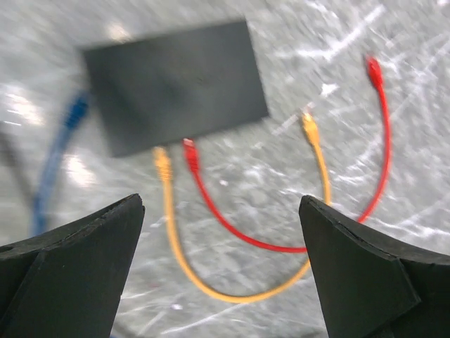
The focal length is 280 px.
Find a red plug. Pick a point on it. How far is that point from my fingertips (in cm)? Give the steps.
Where the fingertips would meet: pixel (220, 202), depth ≈ 14.9 cm
Red plug: pixel (191, 154), depth ≈ 27.4 cm
Forward = object depth - fingertip depth = 27.4 - 14.9 = 12.5 cm
Right of the fingertips ≈ -3.3 cm
Down from the fingertips ≈ -3.1 cm
Total distance = sqrt(forward^2 + right^2 + down^2) = sqrt(12.5^2 + (-3.3)^2 + (-3.1)^2) = 13.3 cm
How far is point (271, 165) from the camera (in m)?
0.310
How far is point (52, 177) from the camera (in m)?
0.264
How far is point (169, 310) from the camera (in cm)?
29.5
